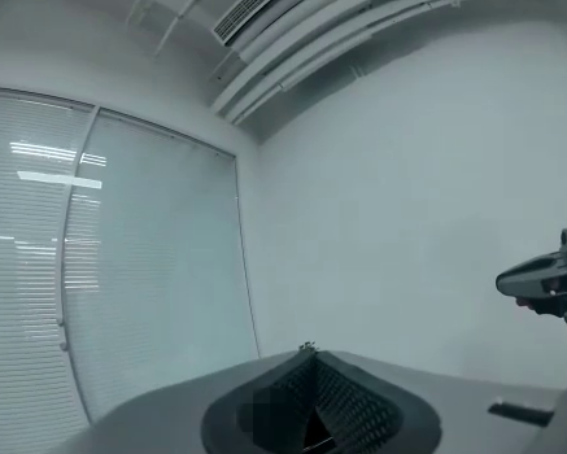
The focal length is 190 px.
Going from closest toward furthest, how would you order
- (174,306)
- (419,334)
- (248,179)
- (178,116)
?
(419,334) < (174,306) < (178,116) < (248,179)

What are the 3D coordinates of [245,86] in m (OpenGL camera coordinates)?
(-0.363, 1.263, -1.619)

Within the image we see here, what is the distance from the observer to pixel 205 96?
1705 mm

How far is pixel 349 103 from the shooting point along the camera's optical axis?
1411 mm

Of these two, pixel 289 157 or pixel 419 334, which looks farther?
pixel 289 157

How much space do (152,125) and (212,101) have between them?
0.732m

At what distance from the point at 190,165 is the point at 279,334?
1.469m

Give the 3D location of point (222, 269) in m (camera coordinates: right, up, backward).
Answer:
(-0.427, -0.284, -1.328)

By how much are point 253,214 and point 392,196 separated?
110.8cm

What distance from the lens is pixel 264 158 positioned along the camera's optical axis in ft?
6.516

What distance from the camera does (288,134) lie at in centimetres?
181.3

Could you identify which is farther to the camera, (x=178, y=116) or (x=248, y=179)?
(x=248, y=179)

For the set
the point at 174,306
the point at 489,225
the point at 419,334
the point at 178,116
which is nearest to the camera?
the point at 489,225

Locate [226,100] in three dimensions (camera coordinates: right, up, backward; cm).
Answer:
(-52.2, 112.1, -162.4)

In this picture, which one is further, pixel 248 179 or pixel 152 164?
pixel 248 179

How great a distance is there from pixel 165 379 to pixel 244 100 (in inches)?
83.19

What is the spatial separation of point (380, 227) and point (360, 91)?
113.2cm

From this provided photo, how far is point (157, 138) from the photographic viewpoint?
1.258 meters

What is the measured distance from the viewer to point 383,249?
3.494 feet

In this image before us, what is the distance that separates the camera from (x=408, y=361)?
0.818 metres

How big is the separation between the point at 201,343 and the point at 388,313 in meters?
1.140

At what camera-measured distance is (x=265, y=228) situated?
174.7 cm

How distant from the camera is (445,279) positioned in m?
0.793
